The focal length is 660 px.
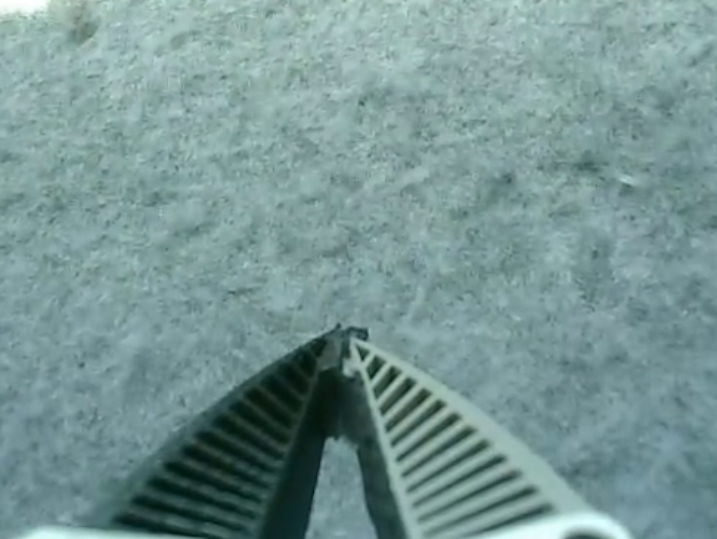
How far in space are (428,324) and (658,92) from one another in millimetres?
98

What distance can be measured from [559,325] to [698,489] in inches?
1.86

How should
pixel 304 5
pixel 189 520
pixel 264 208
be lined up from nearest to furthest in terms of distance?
pixel 189 520, pixel 264 208, pixel 304 5

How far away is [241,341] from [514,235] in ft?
0.259

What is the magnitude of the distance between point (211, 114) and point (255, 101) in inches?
0.57

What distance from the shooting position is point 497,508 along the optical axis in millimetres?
84

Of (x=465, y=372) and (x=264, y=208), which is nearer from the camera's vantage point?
(x=465, y=372)

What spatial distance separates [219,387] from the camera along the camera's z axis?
175 mm

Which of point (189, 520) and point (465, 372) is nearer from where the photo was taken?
point (189, 520)

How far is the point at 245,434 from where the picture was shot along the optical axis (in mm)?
102

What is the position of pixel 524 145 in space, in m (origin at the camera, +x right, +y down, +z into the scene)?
(0.048, -0.036, 0.191)

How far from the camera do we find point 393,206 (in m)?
0.189

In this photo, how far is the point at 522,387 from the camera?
165mm

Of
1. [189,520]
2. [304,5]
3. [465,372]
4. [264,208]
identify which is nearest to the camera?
[189,520]

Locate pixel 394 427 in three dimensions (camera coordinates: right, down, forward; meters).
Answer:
(0.006, 0.024, 0.103)

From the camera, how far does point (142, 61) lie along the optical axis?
0.729 feet

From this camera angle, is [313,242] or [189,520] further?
[313,242]

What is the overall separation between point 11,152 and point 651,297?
0.195 metres

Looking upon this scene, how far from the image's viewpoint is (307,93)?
0.208 m

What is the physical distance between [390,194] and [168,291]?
0.223 feet

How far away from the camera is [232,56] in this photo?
218mm

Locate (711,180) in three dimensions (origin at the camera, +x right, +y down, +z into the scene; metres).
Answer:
(0.097, -0.024, 0.179)

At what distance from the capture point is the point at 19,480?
0.172 meters
